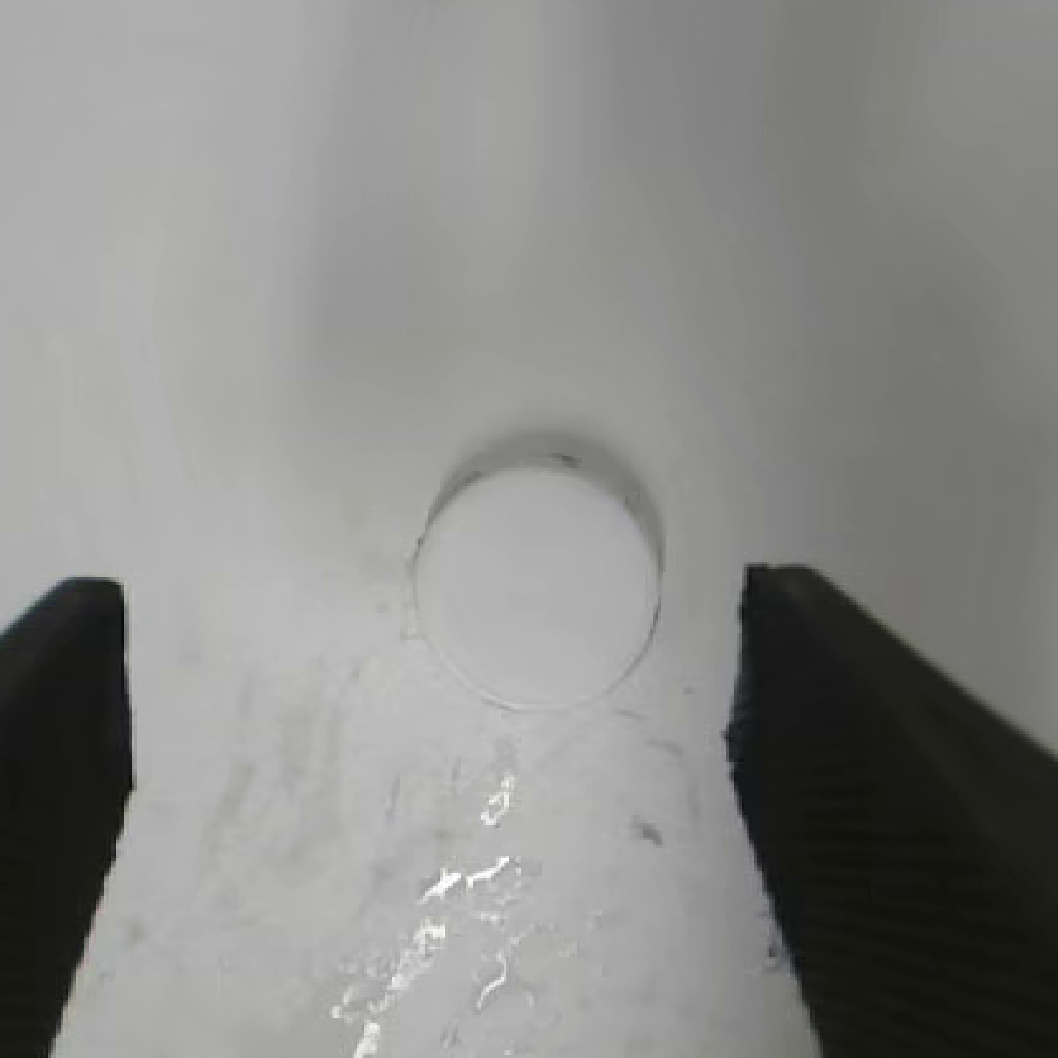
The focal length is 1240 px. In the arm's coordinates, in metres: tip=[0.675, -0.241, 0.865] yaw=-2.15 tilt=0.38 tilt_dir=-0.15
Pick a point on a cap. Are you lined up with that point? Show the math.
Cap: at (537, 588)
Where the gripper would land: (506, 521)
Offset right in the image ≈ 0.005 m
Offset up in the image ≈ -0.011 m
Image right, in the arm's axes = (cos(yaw), sin(yaw)) = (cos(-2.15), sin(-2.15)) = (-0.547, -0.837)
Image up, in the arm's axes = (-sin(yaw), cos(yaw)) = (0.837, -0.547)
Move = offset right * image right + offset up * image up = 0.005 * (-0.547, -0.837) + (-0.011) * (0.837, -0.547) = (-0.012, 0.002) m
New position = tip + move = (0.675, -0.241) + (-0.012, 0.002) = (0.663, -0.239) m
Length of the move = sqrt((-0.012)^2 + 0.002^2) = 0.012 m
Lined up (within 0.02 m)? 0.012 < 0.02, so yes
